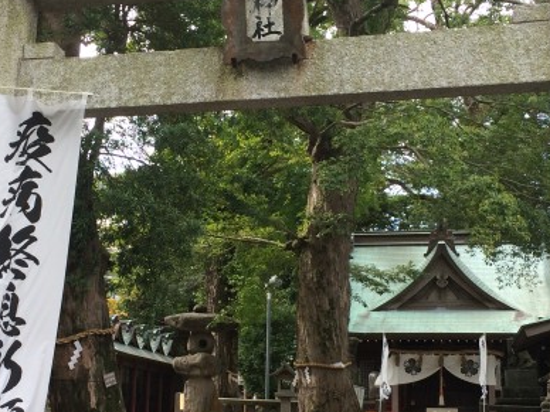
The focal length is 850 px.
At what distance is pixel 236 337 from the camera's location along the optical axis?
29835 millimetres

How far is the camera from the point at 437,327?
78.6ft

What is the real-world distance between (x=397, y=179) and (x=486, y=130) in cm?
415

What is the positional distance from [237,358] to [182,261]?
18557 millimetres

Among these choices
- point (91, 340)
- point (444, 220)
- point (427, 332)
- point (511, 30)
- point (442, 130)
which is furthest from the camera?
point (427, 332)

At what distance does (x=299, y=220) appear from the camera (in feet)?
74.2

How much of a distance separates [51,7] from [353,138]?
7.82 metres

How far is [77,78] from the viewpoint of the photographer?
536cm

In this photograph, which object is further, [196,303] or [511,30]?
[196,303]

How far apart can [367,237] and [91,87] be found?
2493 centimetres

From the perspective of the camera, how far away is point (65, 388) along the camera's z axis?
1062 cm

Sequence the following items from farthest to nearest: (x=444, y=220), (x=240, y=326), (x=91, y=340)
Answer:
(x=240, y=326) > (x=444, y=220) > (x=91, y=340)

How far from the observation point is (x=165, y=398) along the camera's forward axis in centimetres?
3749

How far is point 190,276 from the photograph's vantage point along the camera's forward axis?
2900 cm

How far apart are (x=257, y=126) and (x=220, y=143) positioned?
10.8 ft

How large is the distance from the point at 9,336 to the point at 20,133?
1231 mm

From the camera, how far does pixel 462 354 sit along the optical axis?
79.8ft

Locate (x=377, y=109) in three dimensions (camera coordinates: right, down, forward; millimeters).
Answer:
(1649, -1537, 13862)

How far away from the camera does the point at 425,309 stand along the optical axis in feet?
82.2

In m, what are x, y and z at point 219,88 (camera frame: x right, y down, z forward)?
(-0.34, -0.71, 5.25)

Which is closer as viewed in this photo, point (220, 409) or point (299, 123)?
point (299, 123)

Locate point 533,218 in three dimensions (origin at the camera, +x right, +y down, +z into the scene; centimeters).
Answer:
(446, 23, 1476)

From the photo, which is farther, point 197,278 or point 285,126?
point 197,278
